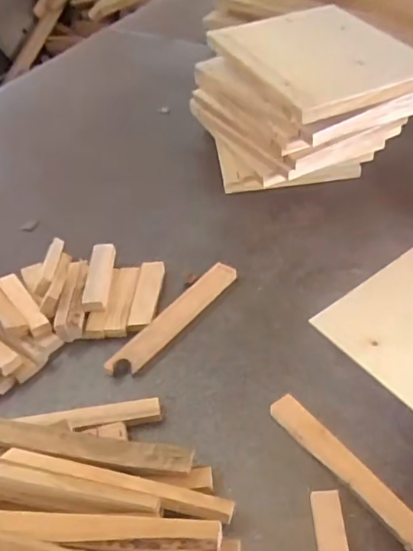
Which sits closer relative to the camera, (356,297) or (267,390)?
(267,390)

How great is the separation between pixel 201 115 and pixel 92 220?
34.2cm

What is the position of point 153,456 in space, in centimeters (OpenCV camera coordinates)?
(-6.9, 23.0, 66.1)

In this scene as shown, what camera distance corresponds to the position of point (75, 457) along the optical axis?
0.663 meters

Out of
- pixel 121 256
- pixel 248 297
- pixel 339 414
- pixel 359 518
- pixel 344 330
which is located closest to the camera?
pixel 359 518

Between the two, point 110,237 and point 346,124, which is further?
point 110,237

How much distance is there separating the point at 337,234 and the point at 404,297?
0.316 metres

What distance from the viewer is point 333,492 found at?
24.43 inches

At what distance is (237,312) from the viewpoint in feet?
2.941

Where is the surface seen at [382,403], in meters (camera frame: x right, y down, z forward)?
(0.251, 0.181, 0.728)

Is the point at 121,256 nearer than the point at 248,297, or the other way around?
the point at 248,297

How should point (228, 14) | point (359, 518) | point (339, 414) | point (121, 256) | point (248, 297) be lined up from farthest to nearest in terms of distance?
point (228, 14) → point (121, 256) → point (248, 297) → point (339, 414) → point (359, 518)

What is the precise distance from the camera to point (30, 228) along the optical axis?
3.757ft

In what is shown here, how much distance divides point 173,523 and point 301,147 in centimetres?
70.2

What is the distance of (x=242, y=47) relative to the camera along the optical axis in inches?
43.80

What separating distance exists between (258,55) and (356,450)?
30.41 inches

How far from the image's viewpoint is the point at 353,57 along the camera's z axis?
1.117 metres

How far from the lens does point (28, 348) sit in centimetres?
85.5

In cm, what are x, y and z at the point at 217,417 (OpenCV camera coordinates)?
(1.5, 20.0, 73.7)

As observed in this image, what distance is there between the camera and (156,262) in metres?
1.002

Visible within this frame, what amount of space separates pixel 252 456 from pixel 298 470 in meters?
0.066

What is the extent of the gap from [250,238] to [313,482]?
53.2cm

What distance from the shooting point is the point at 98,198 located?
1184 millimetres
